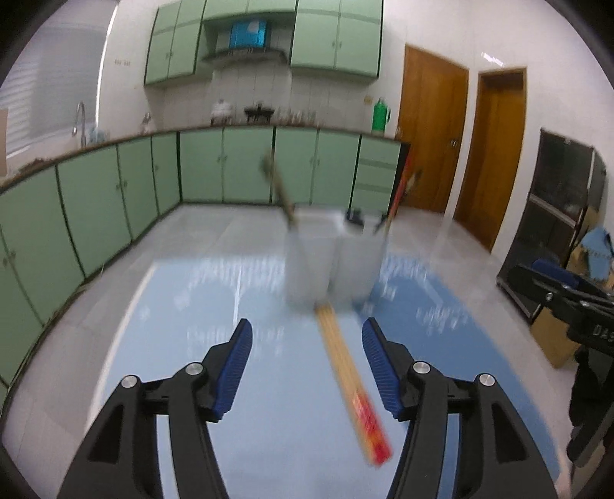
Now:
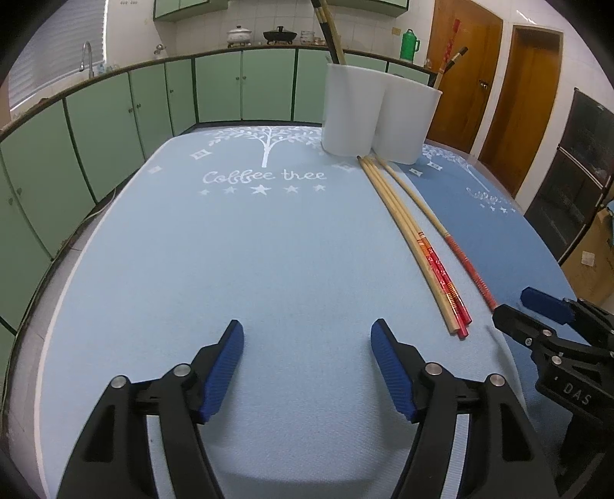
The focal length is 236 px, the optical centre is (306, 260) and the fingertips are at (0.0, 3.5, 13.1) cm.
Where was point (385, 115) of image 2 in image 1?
[339, 265]
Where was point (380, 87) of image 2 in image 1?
[331, 247]
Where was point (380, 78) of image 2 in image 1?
[331, 240]
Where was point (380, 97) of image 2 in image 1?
[331, 254]
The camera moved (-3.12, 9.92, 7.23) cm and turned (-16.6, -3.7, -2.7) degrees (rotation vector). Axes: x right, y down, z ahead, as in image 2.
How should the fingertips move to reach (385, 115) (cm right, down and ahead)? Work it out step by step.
In image 1: (339, 265)
Lens distortion: too large to triangulate
Estimated depth: about 24.3 cm
Right of the camera: about 9.9 cm
Down from the camera: about -18.2 cm
From the fingertips = (right, down, depth) - fingertips = (9.9, -18.2, 24.3) - (0.0, 3.5, 13.1) = (9.9, -21.7, 11.2) cm
Between the fingers? no
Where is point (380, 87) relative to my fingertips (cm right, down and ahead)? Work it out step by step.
In image 1: (331, 247)
Lens distortion: too large to triangulate
Estimated depth: about 20.8 cm
Right of the camera: about 8.5 cm
Down from the camera: about -20.0 cm
From the fingertips = (right, down, depth) - fingertips = (8.5, -20.0, 20.8) - (0.0, 3.5, 13.1) = (8.5, -23.5, 7.7) cm
Between the fingers? no
